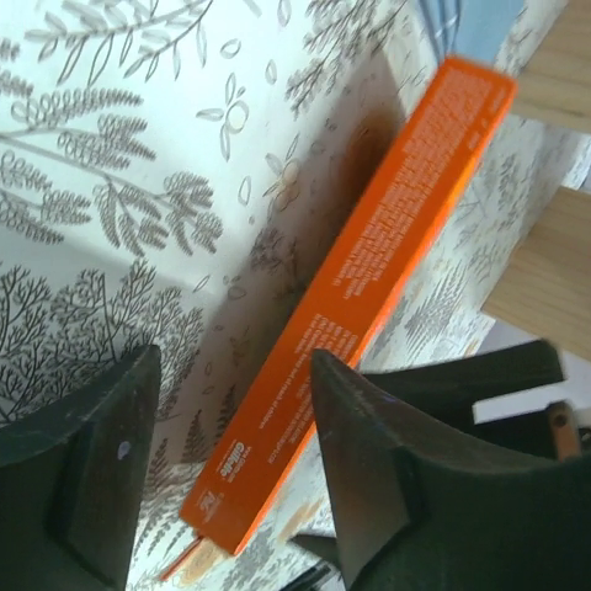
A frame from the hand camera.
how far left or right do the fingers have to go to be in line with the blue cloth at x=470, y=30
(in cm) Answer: right 9.6 cm
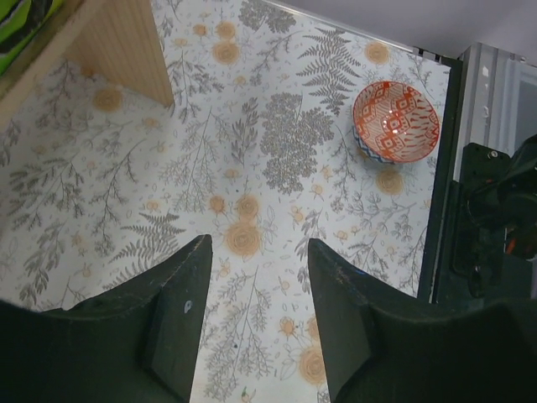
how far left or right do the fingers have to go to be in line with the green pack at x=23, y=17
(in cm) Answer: left 14.0 cm
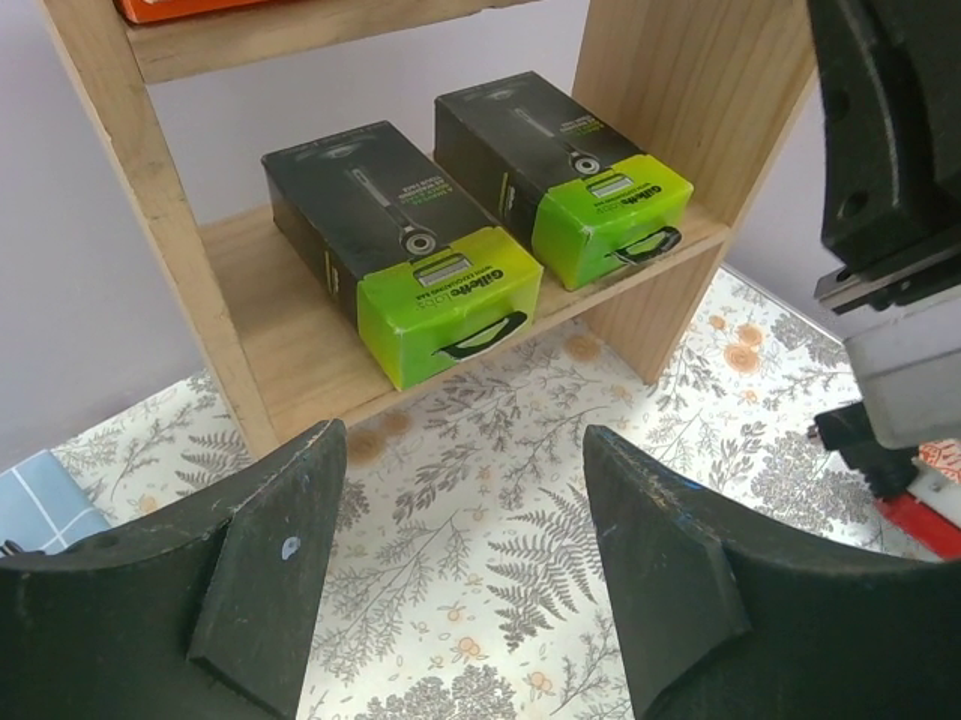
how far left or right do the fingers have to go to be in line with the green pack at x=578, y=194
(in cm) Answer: right 7.2 cm
